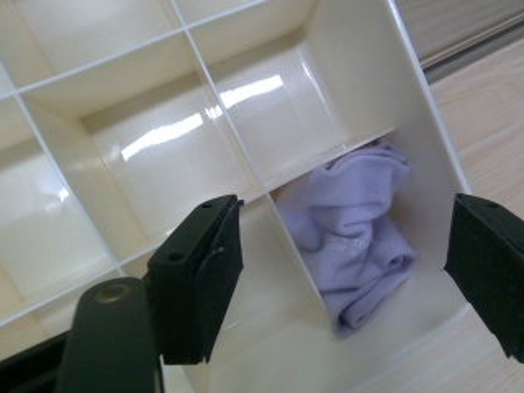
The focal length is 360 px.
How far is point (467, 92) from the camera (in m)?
0.206
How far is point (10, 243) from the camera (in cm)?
15.3
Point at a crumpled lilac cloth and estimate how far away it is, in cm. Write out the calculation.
Pixel: (349, 238)
Edges: (330, 162), (392, 291)
Apparent span = sqrt((392 - 330)^2 + (291 - 162)^2) = 143 px
True span ≈ 5.9 cm
Depth = focal length * true span / apparent span = 360 * 5.9 / 143 = 14.9 cm
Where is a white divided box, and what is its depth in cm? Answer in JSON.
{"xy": [167, 148], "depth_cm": 16.7}
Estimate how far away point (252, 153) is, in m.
0.177
